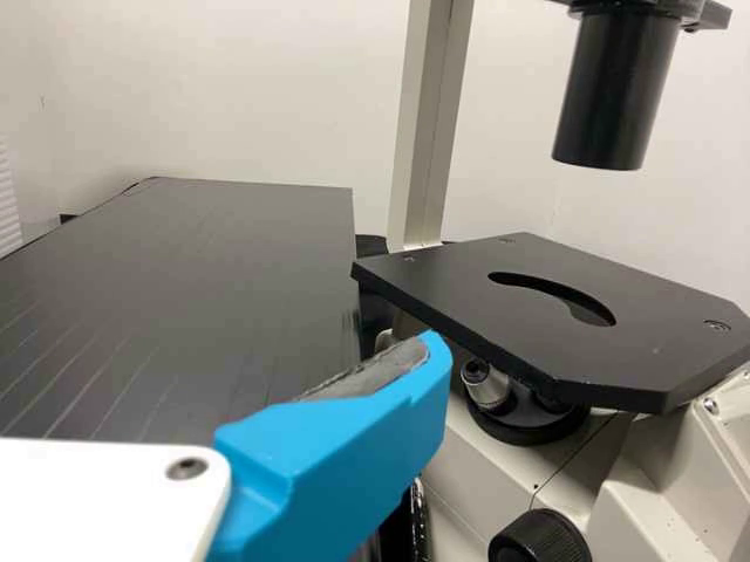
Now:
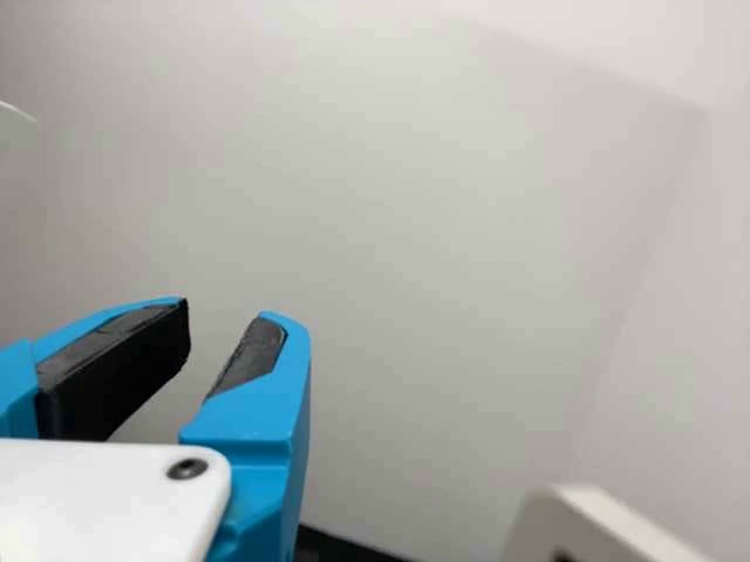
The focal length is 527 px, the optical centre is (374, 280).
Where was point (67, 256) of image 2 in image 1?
[82, 50]
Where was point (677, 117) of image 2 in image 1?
out of view
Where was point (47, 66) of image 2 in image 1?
out of view
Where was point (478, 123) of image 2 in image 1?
out of view
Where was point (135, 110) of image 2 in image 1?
out of view
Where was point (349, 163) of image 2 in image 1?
out of view
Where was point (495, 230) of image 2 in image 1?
out of view
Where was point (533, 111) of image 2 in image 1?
out of view
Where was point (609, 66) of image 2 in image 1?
out of view
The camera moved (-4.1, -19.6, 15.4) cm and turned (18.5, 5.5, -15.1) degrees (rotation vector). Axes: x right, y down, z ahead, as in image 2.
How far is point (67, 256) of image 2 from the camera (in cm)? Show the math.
In image 1: (82, 50)
Lens distortion: small
Corrected for the turn = (82, 50) rotated by (-18.5, -5.5, 15.1) degrees = (94, 156)
Parallax in y = 156 - 256 = -100 px
Pixels from centre = 156 - 280 = -124 px
Depth = (focal length * move down - pixels from centre * move ahead) / parallax = (527 * (-19.6) - (-124) * 15.4) / (-100) = (-10329.2 - (-1909.6)) / (-100) = -8419.6 / (-100) = 84.2 cm
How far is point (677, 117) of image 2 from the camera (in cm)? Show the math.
In image 1: out of view, so can't triangulate
Depth: about 86.8 cm
